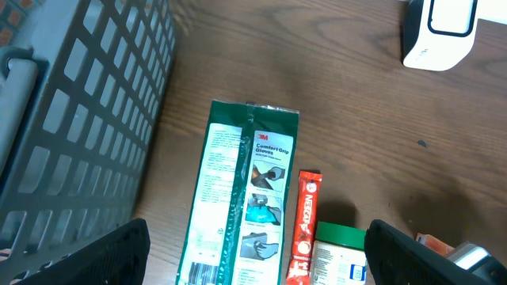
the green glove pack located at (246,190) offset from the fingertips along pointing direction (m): 0.23
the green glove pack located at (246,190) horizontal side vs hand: left
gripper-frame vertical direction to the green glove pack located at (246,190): down
